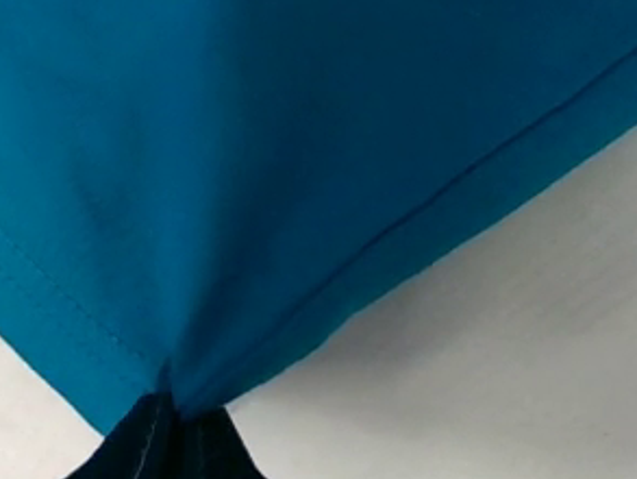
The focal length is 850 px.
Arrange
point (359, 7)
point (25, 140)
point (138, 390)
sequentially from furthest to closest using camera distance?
1. point (138, 390)
2. point (25, 140)
3. point (359, 7)

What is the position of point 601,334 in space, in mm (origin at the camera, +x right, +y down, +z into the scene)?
(40, 14, 126)

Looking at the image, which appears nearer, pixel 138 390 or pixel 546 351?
pixel 546 351

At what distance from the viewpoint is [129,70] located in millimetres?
114

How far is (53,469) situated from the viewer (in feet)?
0.617

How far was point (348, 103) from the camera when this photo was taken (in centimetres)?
10.9

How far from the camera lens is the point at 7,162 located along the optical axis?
0.130 m

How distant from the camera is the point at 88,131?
0.401 ft

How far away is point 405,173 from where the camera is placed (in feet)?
0.372

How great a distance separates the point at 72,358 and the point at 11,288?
18 mm

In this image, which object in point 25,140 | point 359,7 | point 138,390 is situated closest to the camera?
point 359,7

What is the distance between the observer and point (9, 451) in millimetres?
189

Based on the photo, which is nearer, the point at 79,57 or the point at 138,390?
the point at 79,57

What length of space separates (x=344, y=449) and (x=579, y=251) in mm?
61

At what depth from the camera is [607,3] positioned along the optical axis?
0.314ft

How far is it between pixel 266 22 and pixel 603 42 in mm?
38

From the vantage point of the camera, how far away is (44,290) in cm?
14.7

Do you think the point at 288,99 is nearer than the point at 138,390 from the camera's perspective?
Yes

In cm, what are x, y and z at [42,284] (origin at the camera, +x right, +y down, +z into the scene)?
(-4.9, 0.8, 14.6)

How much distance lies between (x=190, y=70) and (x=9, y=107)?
0.031 m

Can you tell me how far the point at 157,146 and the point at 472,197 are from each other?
0.143 ft

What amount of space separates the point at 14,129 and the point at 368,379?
0.070m

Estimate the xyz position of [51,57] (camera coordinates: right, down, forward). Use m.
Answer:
(-0.037, -0.025, 0.116)
